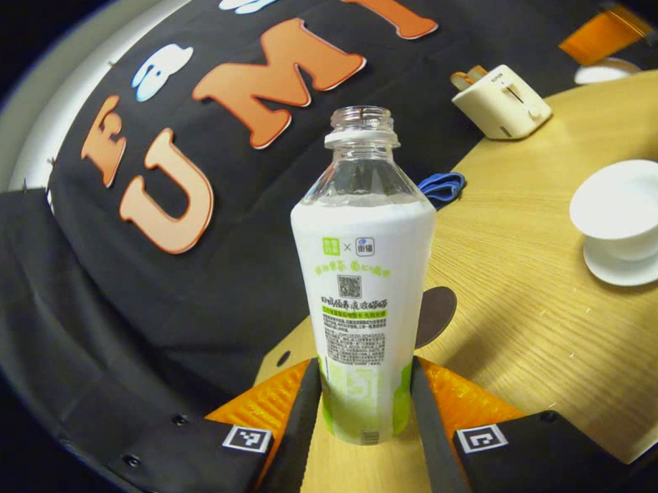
Depth comparison of the spot at (x=321, y=292) and the spot at (x=221, y=108): the farther is the spot at (x=221, y=108).
The camera's distance to the spot at (x=278, y=392) comes out to 10cm.
Measured point to point, the spot at (x=278, y=392) and the spot at (x=321, y=292) are 6cm apart.
The z-distance from the camera to the spot at (x=204, y=242) is 64cm.
